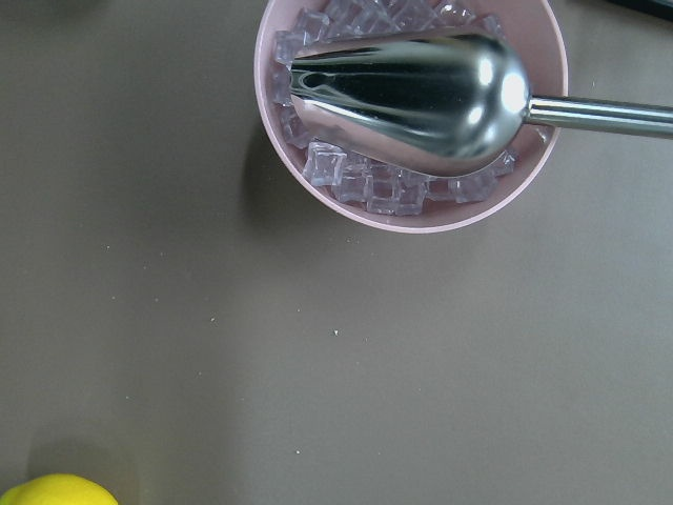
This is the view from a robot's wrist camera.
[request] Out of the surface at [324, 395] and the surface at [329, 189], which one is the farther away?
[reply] surface at [324, 395]
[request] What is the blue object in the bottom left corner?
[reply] It's yellow, not blue.
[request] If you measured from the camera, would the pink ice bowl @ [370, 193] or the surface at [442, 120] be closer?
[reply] surface at [442, 120]
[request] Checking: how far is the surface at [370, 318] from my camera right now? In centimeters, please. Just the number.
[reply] 39.5
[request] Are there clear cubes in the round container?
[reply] Yes, the round container holds a lot of clear cubes.
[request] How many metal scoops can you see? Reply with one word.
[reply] One
